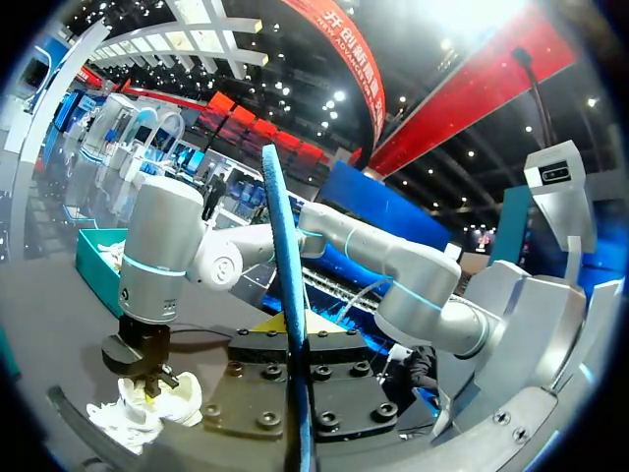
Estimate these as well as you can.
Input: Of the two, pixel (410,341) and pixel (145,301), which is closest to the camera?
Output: pixel (145,301)
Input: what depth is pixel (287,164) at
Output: 663 cm
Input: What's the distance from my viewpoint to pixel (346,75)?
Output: 372 cm
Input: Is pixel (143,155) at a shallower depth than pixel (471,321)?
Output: no
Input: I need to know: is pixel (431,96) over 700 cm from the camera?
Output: no
